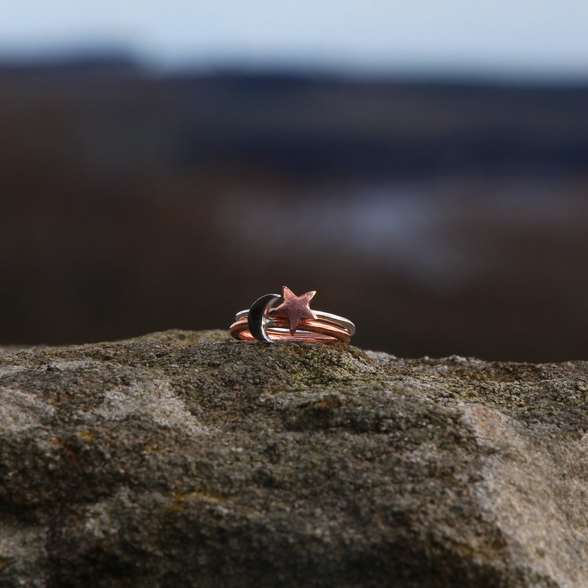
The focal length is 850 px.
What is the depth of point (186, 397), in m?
0.116
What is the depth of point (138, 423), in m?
0.109
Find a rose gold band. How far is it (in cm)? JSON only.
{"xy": [306, 333], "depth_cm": 14.2}
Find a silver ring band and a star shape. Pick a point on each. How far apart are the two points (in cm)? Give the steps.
Silver ring band: at (317, 313), depth ≈ 14.1 cm
Star shape: at (294, 308), depth ≈ 13.8 cm
Offset across the image ≈ 0.4 cm
Depth offset = 14.1 − 13.8 = 0.3 cm
Straight-line distance = √(offset across the image² + depth offset²) = √(0.4² + 0.3²) = 0.5 cm
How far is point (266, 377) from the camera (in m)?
0.120
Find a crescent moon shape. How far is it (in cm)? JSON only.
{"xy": [260, 317], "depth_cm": 13.4}
